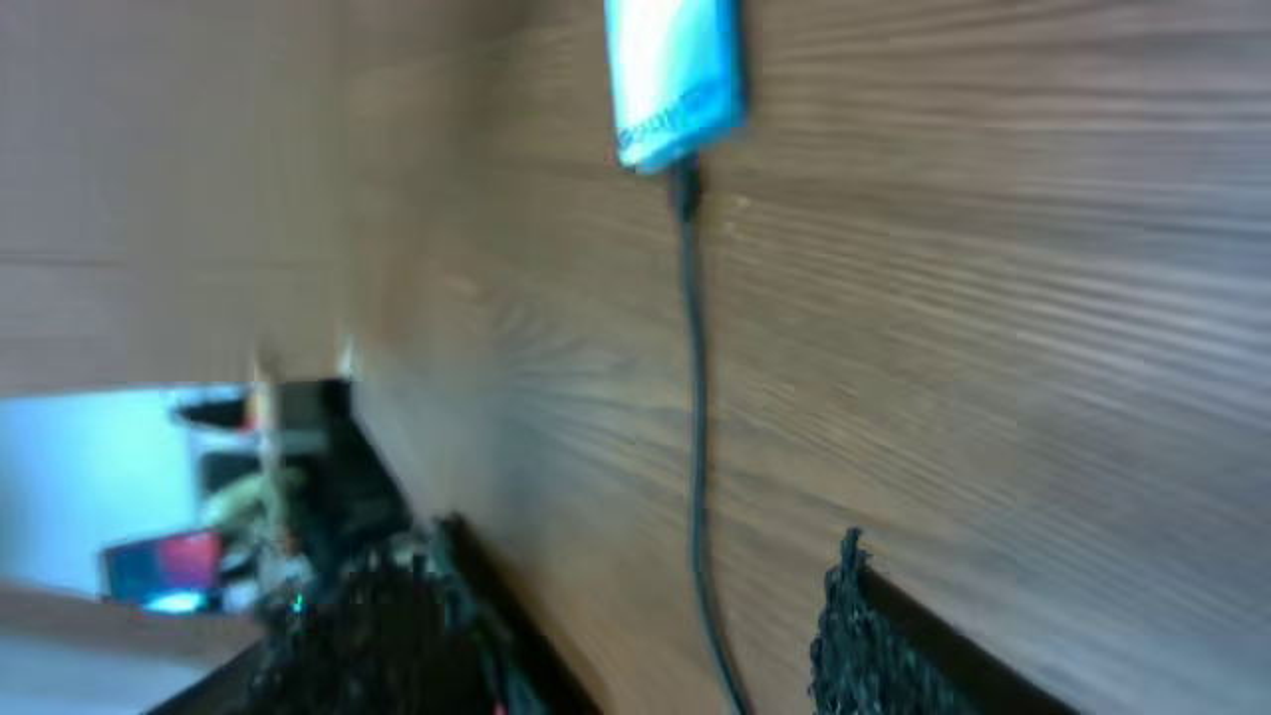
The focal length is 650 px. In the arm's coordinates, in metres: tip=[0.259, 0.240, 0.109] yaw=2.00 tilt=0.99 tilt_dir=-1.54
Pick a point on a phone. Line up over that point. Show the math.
Phone: at (674, 78)
Where the gripper would land: (1015, 467)
Offset right in the picture ≈ -0.127 m
Offset up in the picture ≈ 0.125 m
Picture right, in the arm's axes = (cos(yaw), sin(yaw)) = (cos(2.00), sin(2.00)) = (-0.416, 0.909)
Picture up, in the arm's axes = (-sin(yaw), cos(yaw)) = (-0.909, -0.416)
Move = offset right × picture right + offset up × picture up = -0.127 × (-0.416, 0.909) + 0.125 × (-0.909, -0.416) = (-0.061, -0.167) m
Goal = tip + move = (0.259, 0.240) + (-0.061, -0.167) = (0.198, 0.073) m
Length of the move = √((-0.061)² + (-0.167)²) = 0.178 m
Lined up before moving (within 0.02 m)? 0.178 ≥ 0.02, so no
